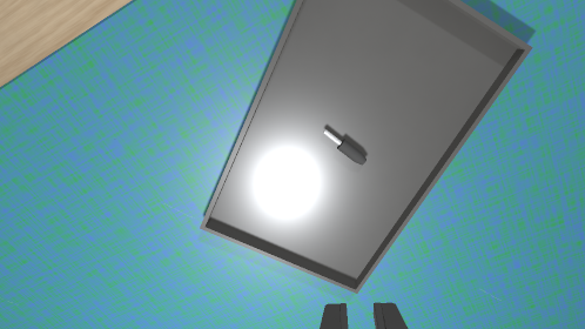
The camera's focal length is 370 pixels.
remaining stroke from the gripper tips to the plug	202 millimetres
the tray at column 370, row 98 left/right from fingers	right: 26 millimetres
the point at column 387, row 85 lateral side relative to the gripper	right
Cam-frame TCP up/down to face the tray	up
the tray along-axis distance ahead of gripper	213 millimetres
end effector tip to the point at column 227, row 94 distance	237 millimetres
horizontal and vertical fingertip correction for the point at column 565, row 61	right: 180 millimetres / up: 53 millimetres
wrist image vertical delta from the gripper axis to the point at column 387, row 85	up: 36 millimetres
